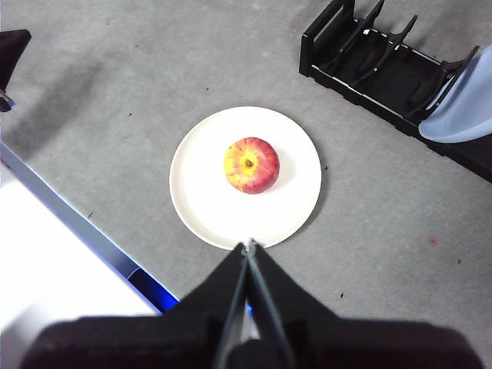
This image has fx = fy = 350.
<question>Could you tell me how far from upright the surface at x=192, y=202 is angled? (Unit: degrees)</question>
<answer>Around 74°</answer>
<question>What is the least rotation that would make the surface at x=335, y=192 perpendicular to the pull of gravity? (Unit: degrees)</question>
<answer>Around 0°</answer>
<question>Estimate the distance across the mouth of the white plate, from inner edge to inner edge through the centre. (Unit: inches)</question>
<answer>Around 7.2 inches</answer>
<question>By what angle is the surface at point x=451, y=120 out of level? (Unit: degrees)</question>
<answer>Around 69°</answer>
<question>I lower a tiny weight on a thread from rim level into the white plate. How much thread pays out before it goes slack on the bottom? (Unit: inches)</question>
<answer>Around 0.6 inches</answer>
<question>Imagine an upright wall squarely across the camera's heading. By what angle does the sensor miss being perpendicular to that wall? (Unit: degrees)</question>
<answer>Around 19°</answer>
